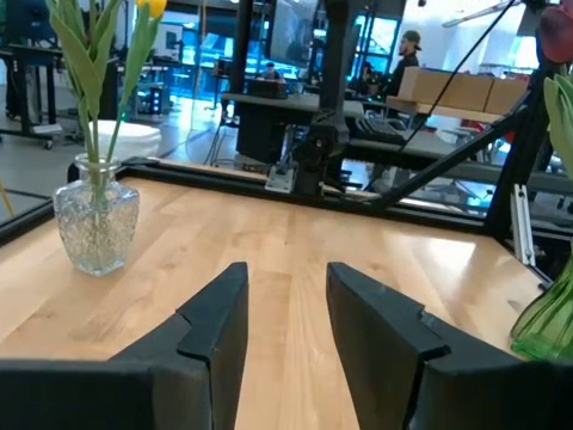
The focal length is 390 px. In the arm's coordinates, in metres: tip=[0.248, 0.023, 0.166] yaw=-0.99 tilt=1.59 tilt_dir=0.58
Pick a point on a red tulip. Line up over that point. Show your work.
Red tulip: pixel (568, 34)
Spot straight below the gripper: below the picture
Gap right in the picture ≈ 0.216 m
Gap up in the picture ≈ 0.223 m
Picture right, in the arm's axes = (cos(yaw), sin(yaw)) = (cos(-0.99), sin(-0.99)) = (0.549, -0.836)
Picture up, in the arm's axes = (-sin(yaw), cos(yaw)) = (0.836, 0.549)
Move = gap right · picture right + gap up · picture up = 0.216 · (0.549, -0.836) + 0.223 · (0.836, 0.549) = (0.305, -0.058) m
New position = tip + move = (0.248, 0.023) + (0.305, -0.058) = (0.553, -0.035) m
Length of the move = √(0.305² + (-0.058)²) = 0.310 m
Lined up to begin with (within 0.02 m)? 0.310 ≥ 0.02, so no
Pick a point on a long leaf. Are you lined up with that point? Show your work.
Long leaf: pixel (564, 143)
Spot straight below the gripper: below the picture
Gap right in the picture ≈ 0.265 m
Gap up in the picture ≈ 0.249 m
Picture right, in the arm's axes = (cos(yaw), sin(yaw)) = (cos(-0.99), sin(-0.99)) = (0.549, -0.836)
Picture up, in the arm's axes = (-sin(yaw), cos(yaw)) = (0.836, 0.549)
Move = gap right · picture right + gap up · picture up = 0.265 · (0.549, -0.836) + 0.249 · (0.836, 0.549) = (0.354, -0.085) m
New position = tip + move = (0.248, 0.023) + (0.354, -0.085) = (0.602, -0.062) m
Length of the move = √(0.354² + (-0.085)²) = 0.364 m
Lined up (within 0.02 m)? 0.364 ≥ 0.02, so no
